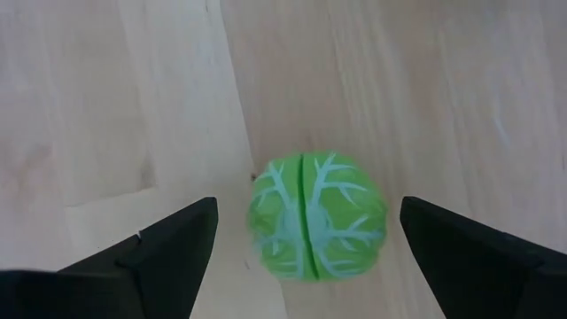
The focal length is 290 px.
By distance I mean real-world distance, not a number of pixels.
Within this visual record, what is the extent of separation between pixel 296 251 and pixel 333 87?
0.242 ft

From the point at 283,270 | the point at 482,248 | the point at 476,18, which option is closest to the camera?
the point at 482,248

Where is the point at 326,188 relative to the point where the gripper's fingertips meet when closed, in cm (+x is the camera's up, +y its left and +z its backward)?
(1.1, -0.3, 1.6)

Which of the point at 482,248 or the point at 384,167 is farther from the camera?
the point at 384,167

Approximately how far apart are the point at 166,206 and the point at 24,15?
10.9 centimetres

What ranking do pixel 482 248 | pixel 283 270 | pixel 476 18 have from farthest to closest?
pixel 476 18
pixel 283 270
pixel 482 248

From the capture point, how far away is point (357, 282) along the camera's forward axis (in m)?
0.13

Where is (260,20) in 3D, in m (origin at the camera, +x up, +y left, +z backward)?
(0.063, 0.011, -0.128)

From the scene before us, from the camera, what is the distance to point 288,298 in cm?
13.2

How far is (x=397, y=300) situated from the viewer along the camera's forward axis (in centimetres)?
13.1

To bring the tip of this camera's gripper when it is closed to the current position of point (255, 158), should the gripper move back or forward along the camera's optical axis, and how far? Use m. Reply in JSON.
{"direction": "forward", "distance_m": 0.020}

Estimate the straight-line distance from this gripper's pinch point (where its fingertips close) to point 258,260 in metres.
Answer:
0.04

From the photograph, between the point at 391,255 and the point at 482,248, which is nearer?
the point at 482,248

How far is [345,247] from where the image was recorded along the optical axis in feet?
0.30

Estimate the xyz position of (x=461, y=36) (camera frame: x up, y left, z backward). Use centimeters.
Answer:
(5.6, -7.8, -12.6)

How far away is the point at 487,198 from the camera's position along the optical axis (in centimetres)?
12.8

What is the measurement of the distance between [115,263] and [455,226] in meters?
0.09

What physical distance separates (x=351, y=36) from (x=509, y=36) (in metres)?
0.07

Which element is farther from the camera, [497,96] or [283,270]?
[497,96]

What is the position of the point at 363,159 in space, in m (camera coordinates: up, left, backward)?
(0.001, -0.035, -0.129)

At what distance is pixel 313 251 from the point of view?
0.09 metres

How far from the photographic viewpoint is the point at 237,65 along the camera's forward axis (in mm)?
129

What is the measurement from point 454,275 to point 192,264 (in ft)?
0.25

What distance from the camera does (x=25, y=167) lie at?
13.2 cm

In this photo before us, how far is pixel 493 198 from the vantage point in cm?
12.8

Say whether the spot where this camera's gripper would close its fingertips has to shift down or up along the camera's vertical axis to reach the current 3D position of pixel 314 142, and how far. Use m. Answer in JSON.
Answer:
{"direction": "up", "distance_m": 0.028}

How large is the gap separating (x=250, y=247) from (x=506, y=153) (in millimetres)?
123
